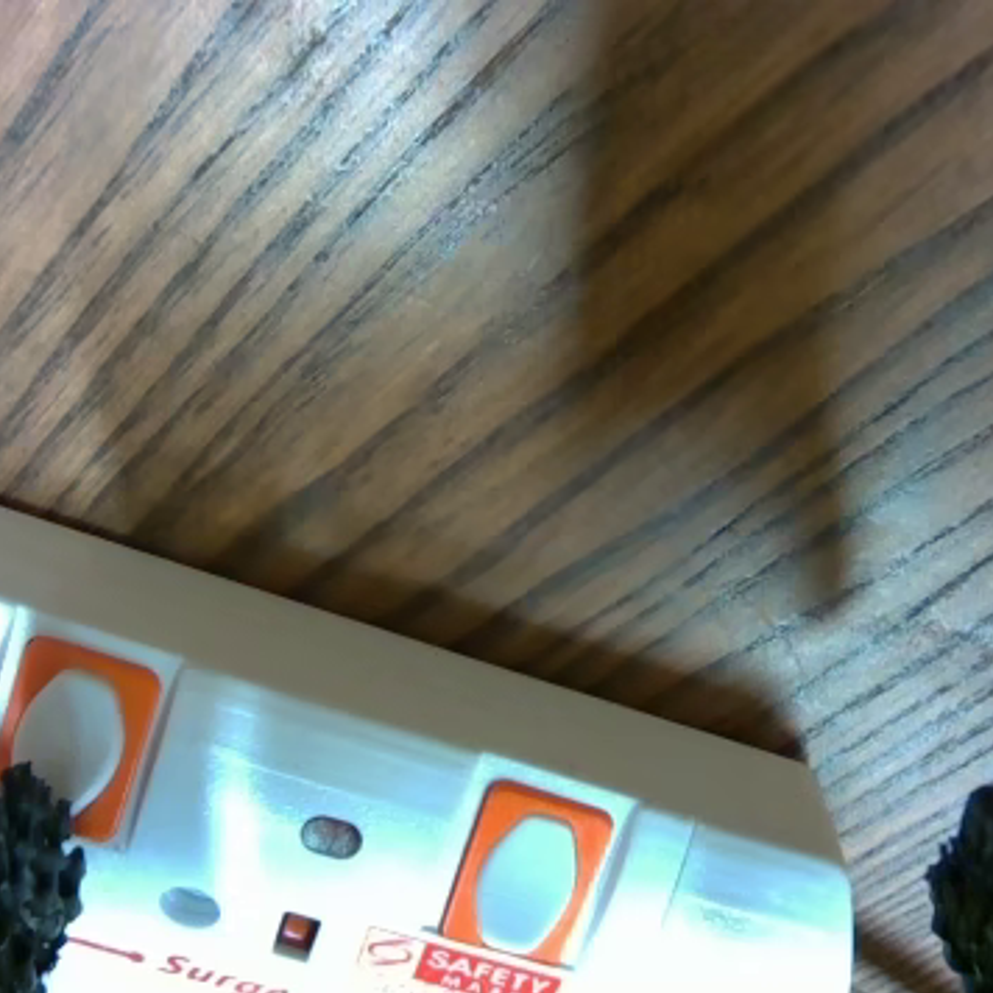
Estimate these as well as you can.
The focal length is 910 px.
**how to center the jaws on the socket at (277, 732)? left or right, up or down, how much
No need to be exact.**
3 cm left, then 0 cm up

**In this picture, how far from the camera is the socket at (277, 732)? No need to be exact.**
11 cm

